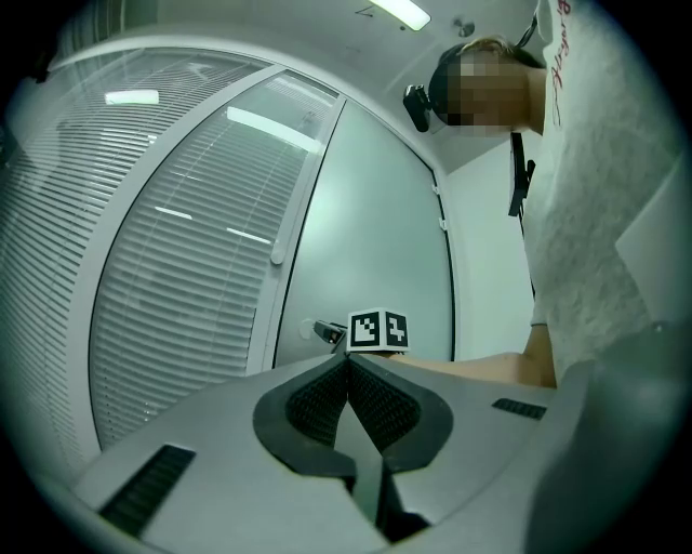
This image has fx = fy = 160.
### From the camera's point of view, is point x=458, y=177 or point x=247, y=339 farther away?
That would be point x=458, y=177.

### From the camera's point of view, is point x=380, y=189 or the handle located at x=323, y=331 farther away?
That would be point x=380, y=189.

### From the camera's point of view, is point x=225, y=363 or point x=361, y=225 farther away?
That would be point x=361, y=225.

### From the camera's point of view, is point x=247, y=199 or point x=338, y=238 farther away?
That would be point x=338, y=238.

